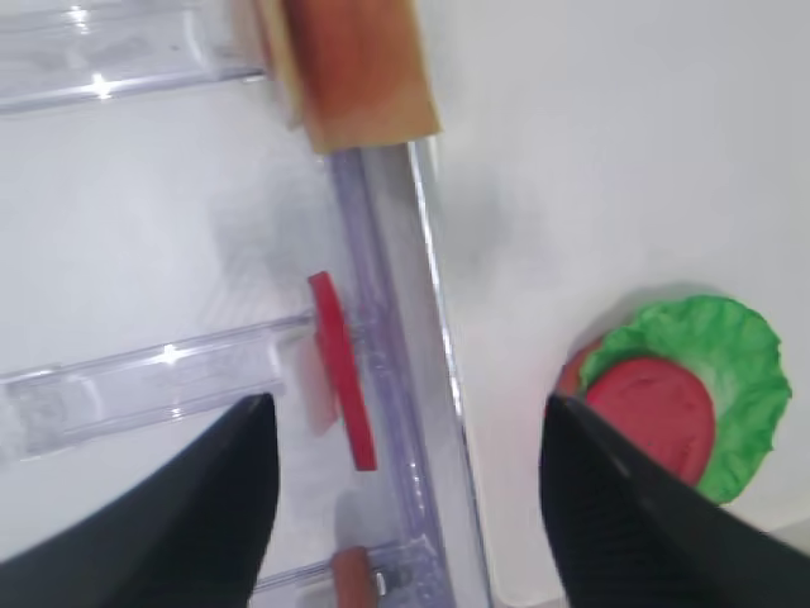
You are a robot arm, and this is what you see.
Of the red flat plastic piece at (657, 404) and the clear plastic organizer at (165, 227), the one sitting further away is the red flat plastic piece.
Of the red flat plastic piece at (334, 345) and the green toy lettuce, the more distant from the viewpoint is the green toy lettuce.
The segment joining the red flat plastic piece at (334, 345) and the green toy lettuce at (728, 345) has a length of 209 mm.
